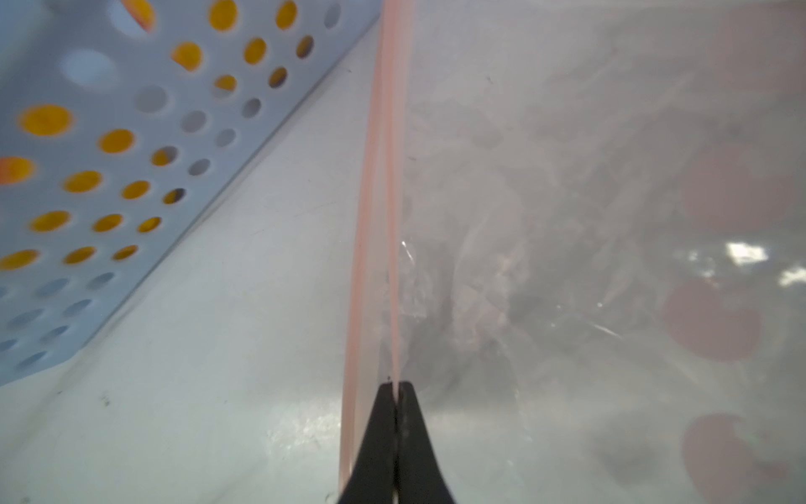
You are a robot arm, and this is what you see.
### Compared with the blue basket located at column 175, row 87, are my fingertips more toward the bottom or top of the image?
Bottom

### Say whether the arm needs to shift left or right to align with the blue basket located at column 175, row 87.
left

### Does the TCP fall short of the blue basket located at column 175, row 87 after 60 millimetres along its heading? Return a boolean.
False

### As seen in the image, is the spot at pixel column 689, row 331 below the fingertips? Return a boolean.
False

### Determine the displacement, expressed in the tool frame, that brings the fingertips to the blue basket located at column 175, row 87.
Left: 65 millimetres, up: 89 millimetres, forward: 30 millimetres

